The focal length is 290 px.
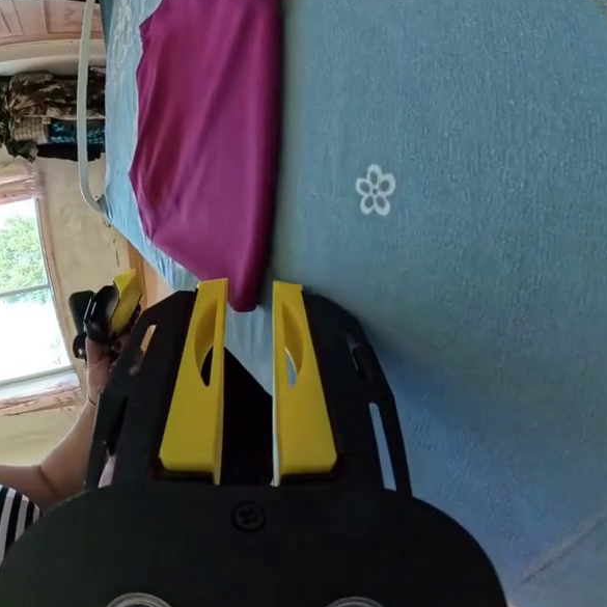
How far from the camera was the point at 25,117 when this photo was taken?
3.541 feet

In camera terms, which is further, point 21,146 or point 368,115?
point 21,146

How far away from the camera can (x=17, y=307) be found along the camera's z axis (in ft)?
7.292

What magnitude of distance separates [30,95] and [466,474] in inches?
96.85

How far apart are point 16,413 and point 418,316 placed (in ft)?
13.965

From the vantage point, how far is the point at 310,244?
0.159 metres

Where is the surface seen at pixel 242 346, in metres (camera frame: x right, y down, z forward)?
(-0.050, 0.036, 0.237)

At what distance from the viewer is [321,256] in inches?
6.10

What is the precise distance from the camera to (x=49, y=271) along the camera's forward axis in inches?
89.50

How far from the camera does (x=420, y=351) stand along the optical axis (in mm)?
121

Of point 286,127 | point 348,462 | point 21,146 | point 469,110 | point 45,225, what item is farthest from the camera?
point 45,225

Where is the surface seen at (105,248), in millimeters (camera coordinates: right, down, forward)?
(-2101, -588, 2601)

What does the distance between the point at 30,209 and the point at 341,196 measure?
328.9cm

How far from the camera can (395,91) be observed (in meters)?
0.102

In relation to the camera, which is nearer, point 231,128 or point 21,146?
point 231,128

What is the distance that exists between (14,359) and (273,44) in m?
4.206

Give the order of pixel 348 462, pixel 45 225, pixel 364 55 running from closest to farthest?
pixel 348 462 → pixel 364 55 → pixel 45 225

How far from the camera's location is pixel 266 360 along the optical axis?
0.211 m

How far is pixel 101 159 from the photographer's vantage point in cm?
205.7

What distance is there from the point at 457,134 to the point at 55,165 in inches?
124.24

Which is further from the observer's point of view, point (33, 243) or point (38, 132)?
point (33, 243)

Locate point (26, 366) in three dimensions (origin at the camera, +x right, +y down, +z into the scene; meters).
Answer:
(-3.396, 0.859, 2.501)

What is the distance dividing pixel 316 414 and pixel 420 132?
10.8 cm
